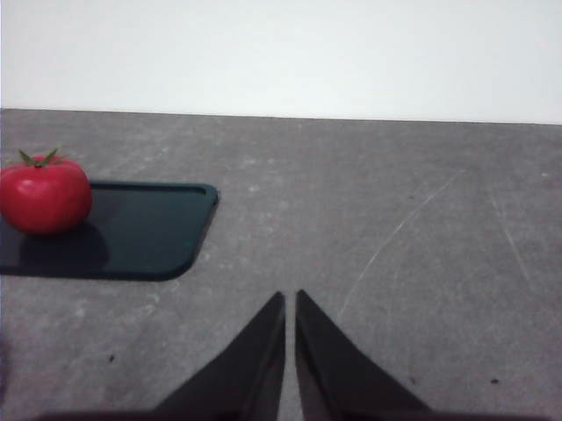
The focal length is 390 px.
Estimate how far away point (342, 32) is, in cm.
63.8
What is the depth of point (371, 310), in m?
0.31
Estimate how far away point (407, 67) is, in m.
0.66
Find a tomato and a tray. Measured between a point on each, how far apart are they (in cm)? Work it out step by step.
Tomato: at (44, 196), depth ~ 34.0 cm
Tray: at (141, 231), depth ~ 38.7 cm
Offset in the image plane ~ 7.3 cm
Depth offset = 38.7 - 34.0 = 4.7 cm
Total distance = sqrt(offset in the image plane**2 + depth offset**2) = sqrt(7.3**2 + 4.7**2) = 8.7 cm
